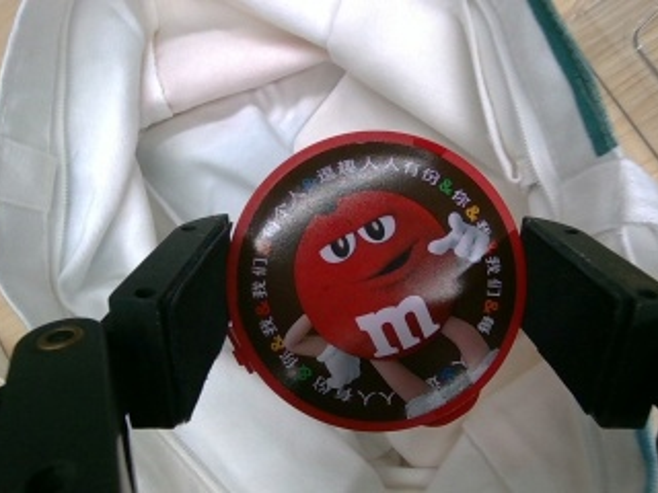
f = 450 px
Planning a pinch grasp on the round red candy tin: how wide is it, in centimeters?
About 5.8 cm.
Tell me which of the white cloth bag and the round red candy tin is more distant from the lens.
The white cloth bag.
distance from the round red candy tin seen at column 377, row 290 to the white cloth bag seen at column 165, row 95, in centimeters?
About 19.0 cm.
